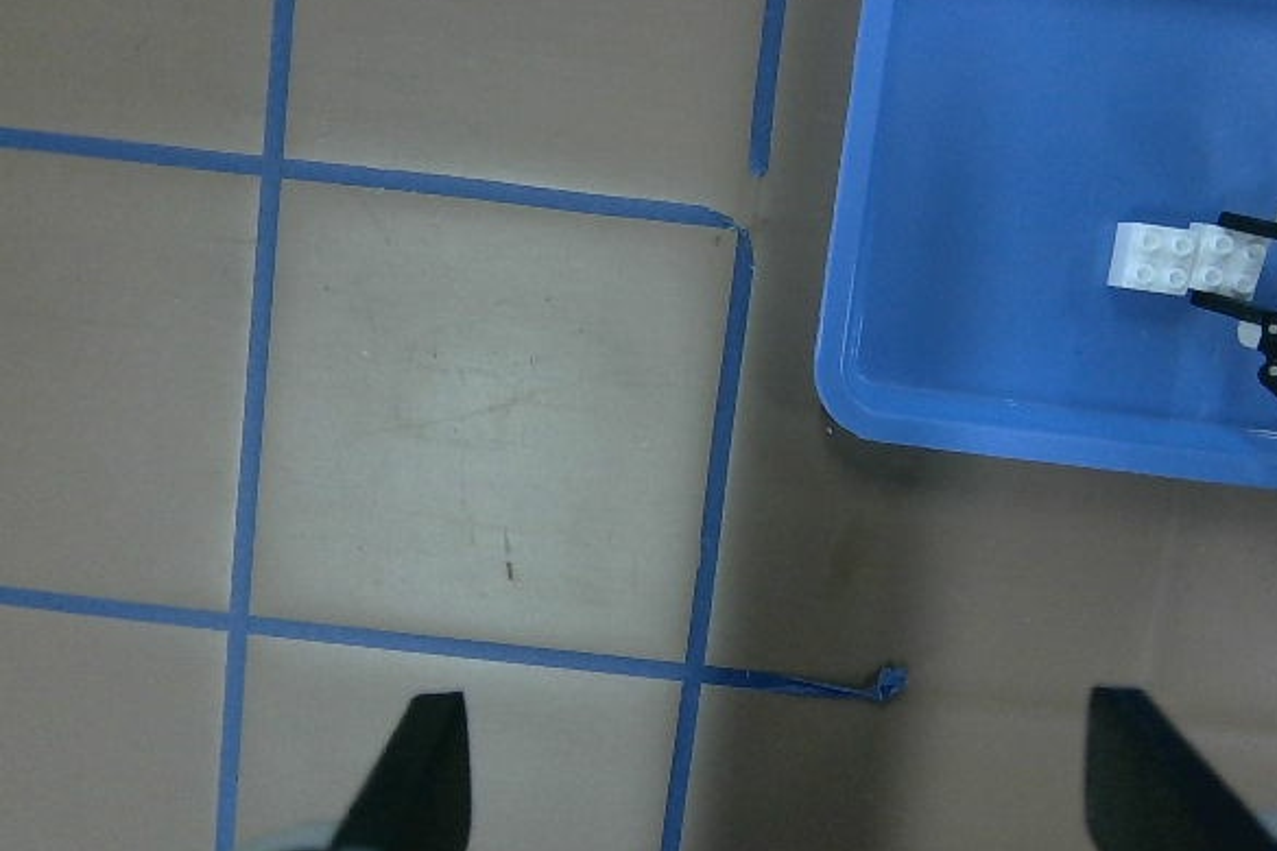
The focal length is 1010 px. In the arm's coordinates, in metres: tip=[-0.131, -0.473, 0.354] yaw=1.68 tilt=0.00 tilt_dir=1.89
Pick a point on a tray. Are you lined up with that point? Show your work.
Tray: at (985, 140)
Where the gripper would land: (727, 376)
Offset right in the picture ≈ 0.130 m
Offset up in the picture ≈ 0.118 m
Picture right, in the arm's axes = (cos(yaw), sin(yaw)) = (cos(1.68), sin(1.68)) = (-0.109, 0.994)
Picture up, in the arm's axes = (-sin(yaw), cos(yaw)) = (-0.994, -0.109)
Move = offset right · picture right + offset up · picture up = 0.130 · (-0.109, 0.994) + 0.118 · (-0.994, -0.109) = (-0.131, 0.116) m
Goal = tip + move = (-0.131, -0.473) + (-0.131, 0.116) = (-0.262, -0.357) m
Distance to move = √((-0.131)² + 0.116²) = 0.175 m
Lined up (within 0.02 m)? 0.175 ≥ 0.02, so no
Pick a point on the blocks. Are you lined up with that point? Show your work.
Blocks: at (1186, 258)
Where the gripper would land: (727, 376)
Offset right in the picture ≈ 0.224 m
Offset up in the picture ≈ 0.058 m
Picture right, in the arm's axes = (cos(yaw), sin(yaw)) = (cos(1.68), sin(1.68)) = (-0.109, 0.994)
Picture up, in the arm's axes = (-sin(yaw), cos(yaw)) = (-0.994, -0.109)
Move = offset right · picture right + offset up · picture up = 0.224 · (-0.109, 0.994) + 0.058 · (-0.994, -0.109) = (-0.082, 0.216) m
Goal = tip + move = (-0.131, -0.473) + (-0.082, 0.216) = (-0.213, -0.257) m
Distance to move = √((-0.082)² + 0.216²) = 0.231 m
Lined up (within 0.02 m)? 0.231 ≥ 0.02, so no
